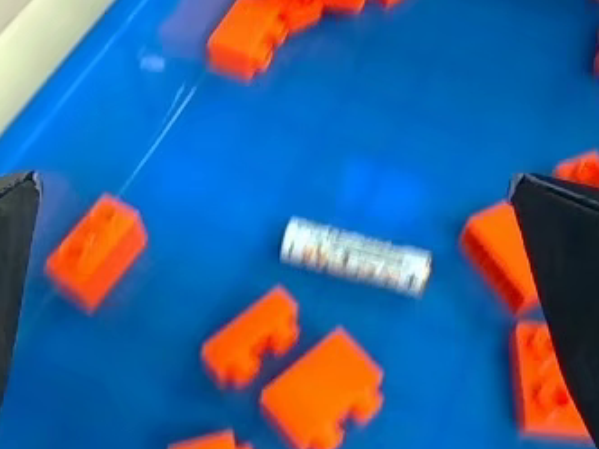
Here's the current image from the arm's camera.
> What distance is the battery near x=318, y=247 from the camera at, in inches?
Around 8.7 inches
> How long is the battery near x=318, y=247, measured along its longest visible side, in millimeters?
Around 44 millimeters
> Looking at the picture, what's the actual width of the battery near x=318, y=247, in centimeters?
Around 1.4 centimeters
